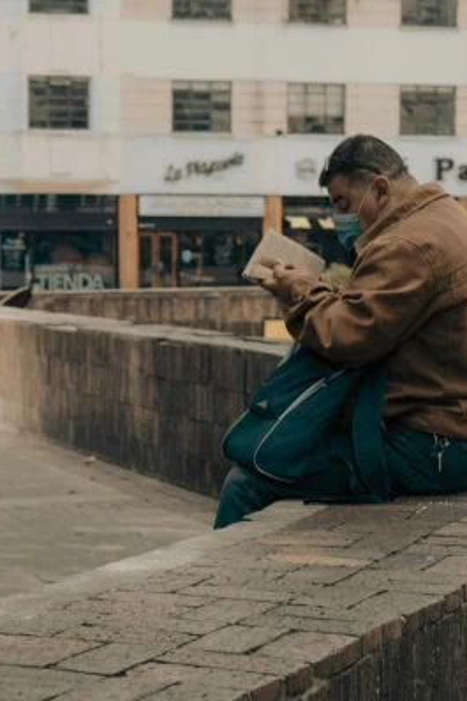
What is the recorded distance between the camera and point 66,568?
8681 millimetres

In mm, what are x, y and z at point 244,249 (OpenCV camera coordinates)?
(256, -2449, 55527)

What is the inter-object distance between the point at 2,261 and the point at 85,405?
40067 mm

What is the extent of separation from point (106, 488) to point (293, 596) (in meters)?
7.16

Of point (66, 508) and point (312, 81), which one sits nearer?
point (66, 508)

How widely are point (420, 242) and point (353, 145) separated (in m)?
0.48

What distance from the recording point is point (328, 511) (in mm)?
6195

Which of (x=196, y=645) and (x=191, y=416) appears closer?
(x=196, y=645)

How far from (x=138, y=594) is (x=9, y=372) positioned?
1089 centimetres

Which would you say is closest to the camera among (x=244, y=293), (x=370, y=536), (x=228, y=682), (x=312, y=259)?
(x=228, y=682)

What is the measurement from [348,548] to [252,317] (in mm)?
25502

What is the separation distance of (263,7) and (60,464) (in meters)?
42.9

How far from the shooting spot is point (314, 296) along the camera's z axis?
6.47 m

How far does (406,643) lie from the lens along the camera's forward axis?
14.1 feet

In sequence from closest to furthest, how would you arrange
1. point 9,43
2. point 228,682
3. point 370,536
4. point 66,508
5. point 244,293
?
point 228,682 → point 370,536 → point 66,508 → point 244,293 → point 9,43

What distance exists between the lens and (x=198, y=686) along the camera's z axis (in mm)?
3563

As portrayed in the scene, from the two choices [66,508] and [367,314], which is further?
[66,508]

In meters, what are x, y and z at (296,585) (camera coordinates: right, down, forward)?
(0.13, 0.49, 4.73)

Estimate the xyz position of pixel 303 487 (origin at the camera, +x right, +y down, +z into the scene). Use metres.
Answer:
(0.20, 0.40, 6.61)

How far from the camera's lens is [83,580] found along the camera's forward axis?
4841 millimetres

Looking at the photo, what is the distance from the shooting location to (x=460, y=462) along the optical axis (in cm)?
648

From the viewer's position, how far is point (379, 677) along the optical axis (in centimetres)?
414

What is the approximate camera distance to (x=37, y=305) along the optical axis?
2647cm
